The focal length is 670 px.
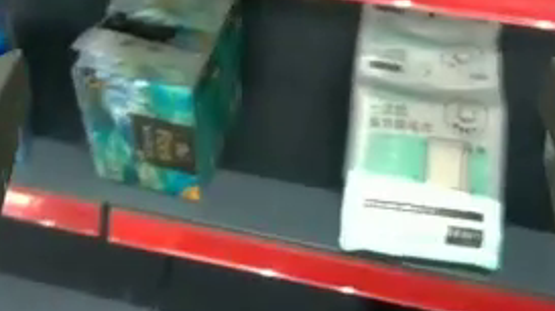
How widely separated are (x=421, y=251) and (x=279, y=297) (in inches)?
16.05

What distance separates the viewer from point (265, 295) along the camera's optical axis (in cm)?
109.0

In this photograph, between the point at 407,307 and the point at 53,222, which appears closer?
the point at 53,222

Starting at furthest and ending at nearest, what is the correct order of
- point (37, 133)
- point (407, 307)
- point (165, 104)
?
point (407, 307)
point (37, 133)
point (165, 104)

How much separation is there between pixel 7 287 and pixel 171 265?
0.854 feet

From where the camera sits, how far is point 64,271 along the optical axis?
3.522 feet

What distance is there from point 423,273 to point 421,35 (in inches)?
11.13

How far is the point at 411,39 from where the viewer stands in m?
0.81

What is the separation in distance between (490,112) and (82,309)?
667 millimetres

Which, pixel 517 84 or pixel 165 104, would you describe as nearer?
pixel 165 104

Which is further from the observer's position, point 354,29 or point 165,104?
point 354,29

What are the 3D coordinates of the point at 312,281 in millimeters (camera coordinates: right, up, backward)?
(38, -139, -753)

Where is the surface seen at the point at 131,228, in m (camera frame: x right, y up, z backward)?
(-0.166, -0.083, -0.761)

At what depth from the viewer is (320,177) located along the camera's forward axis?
0.82 metres

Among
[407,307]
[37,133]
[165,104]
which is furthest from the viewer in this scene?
[407,307]

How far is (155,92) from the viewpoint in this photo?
25.93 inches

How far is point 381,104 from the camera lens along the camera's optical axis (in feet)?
2.51

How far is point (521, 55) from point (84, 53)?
1.752 feet

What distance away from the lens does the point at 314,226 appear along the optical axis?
766 mm

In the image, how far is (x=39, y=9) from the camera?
863mm

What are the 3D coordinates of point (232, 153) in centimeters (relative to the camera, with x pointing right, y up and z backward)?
(-5.5, 0.3, -82.9)

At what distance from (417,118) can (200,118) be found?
0.820 feet

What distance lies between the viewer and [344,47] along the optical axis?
0.86 meters
